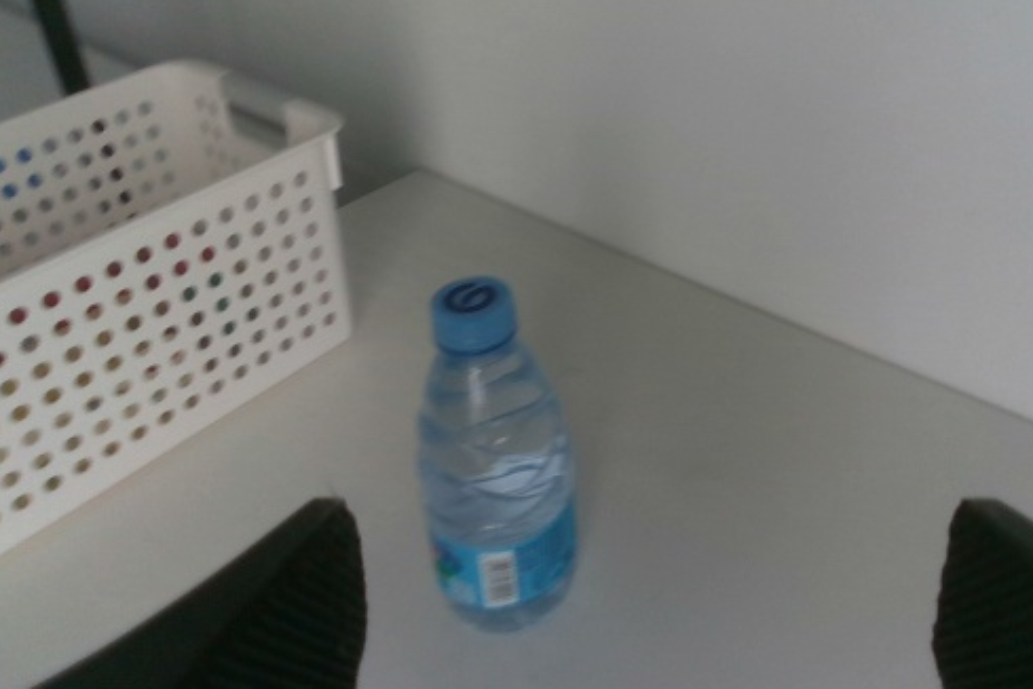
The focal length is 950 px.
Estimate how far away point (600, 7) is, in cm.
55.7
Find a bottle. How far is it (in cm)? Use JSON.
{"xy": [495, 457], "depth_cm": 37.0}
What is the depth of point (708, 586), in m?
0.45
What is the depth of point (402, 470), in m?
0.53
